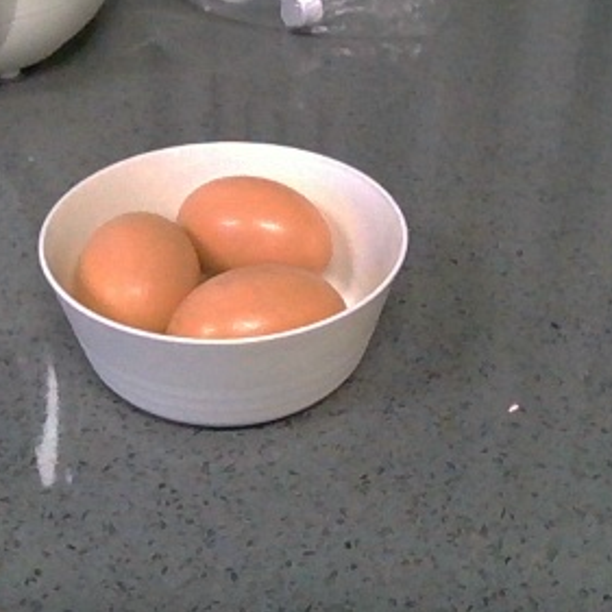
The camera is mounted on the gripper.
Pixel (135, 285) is 0.038 meters above the table.
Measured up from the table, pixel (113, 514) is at 0.000 meters.
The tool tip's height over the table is 0.123 meters.
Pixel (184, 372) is 0.033 meters above the table.
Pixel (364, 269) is 0.024 meters above the table.
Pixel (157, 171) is 0.044 meters above the table.
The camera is 0.194 meters above the table.
